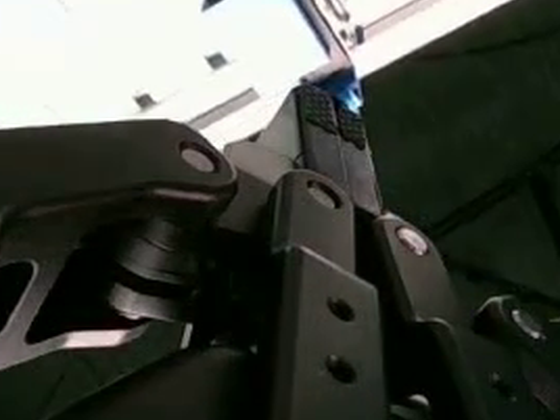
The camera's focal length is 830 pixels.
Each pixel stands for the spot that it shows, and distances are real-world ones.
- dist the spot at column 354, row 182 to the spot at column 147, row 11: 0.239m
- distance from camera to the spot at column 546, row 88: 1.273m
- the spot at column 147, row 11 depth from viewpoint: 0.356m
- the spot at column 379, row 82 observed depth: 1.276m
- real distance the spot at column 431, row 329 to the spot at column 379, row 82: 1.199m
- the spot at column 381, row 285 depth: 0.120m
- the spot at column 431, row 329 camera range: 0.104m
